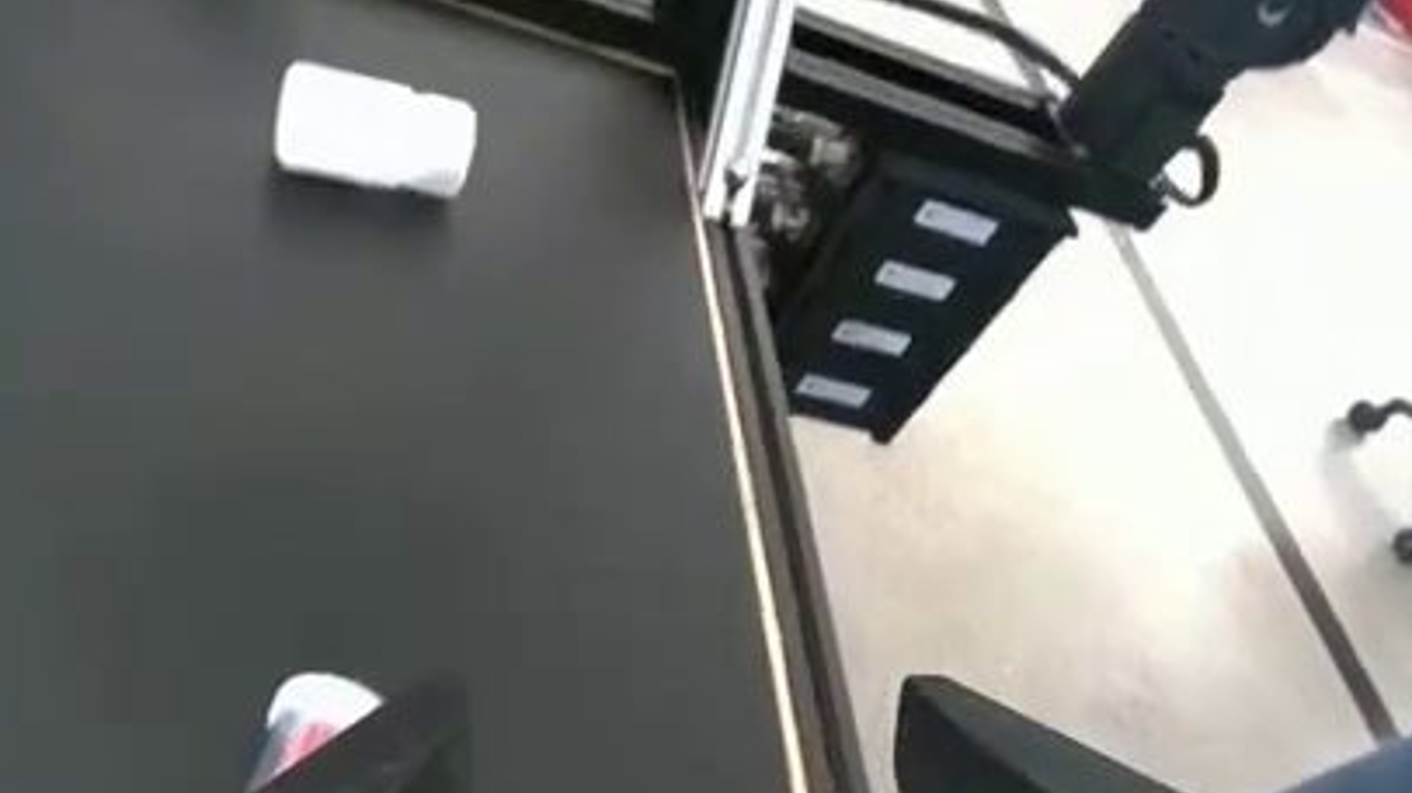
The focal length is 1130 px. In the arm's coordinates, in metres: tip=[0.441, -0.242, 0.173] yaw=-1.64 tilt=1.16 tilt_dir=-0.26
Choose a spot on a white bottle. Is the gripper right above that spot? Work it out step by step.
White bottle: at (373, 133)
Where the gripper would land: below the image
Offset right in the image ≈ -0.040 m
Offset up in the image ≈ 0.293 m
Image right, in the arm's axes = (cos(yaw), sin(yaw)) = (cos(-1.64), sin(-1.64)) = (-0.069, -0.998)
Image up, in the arm's axes = (-sin(yaw), cos(yaw)) = (0.998, -0.069)
Move = offset right · image right + offset up · image up = -0.040 · (-0.069, -0.998) + 0.293 · (0.998, -0.069) = (0.295, 0.020) m
New position = tip + move = (0.441, -0.242) + (0.295, 0.020) = (0.736, -0.222) m
Distance to move = √(0.295² + 0.020²) = 0.296 m
Lined up (within 0.02 m)? 0.296 ≥ 0.02, so no
